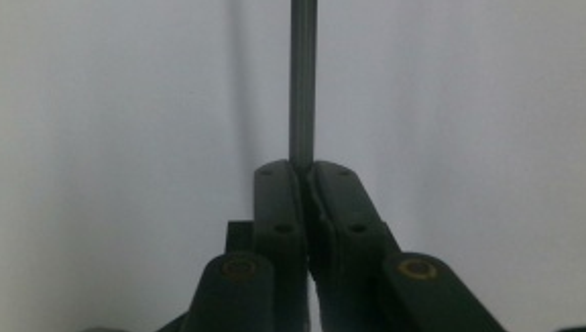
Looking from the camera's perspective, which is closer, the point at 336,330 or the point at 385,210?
the point at 336,330

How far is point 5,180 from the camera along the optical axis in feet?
0.56

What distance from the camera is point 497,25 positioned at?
0.18 metres

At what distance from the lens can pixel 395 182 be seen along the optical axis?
174 mm

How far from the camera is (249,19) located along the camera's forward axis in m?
0.18

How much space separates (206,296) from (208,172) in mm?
113

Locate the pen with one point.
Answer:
[302, 39]

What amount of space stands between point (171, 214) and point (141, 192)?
15 millimetres

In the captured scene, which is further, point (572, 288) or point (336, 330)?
point (572, 288)

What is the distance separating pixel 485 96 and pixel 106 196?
15.4 cm

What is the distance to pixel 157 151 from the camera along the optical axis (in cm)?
17.3

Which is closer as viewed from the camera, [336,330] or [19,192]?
[336,330]

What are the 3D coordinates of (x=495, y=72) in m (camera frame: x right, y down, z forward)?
(0.079, -0.037, 0.179)

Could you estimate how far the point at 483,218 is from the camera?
0.568 feet

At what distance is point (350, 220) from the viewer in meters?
0.08

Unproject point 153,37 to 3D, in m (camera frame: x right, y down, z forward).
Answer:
(-0.057, -0.053, 0.178)

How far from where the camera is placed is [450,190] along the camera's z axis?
0.17 metres

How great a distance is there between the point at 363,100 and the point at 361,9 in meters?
0.04
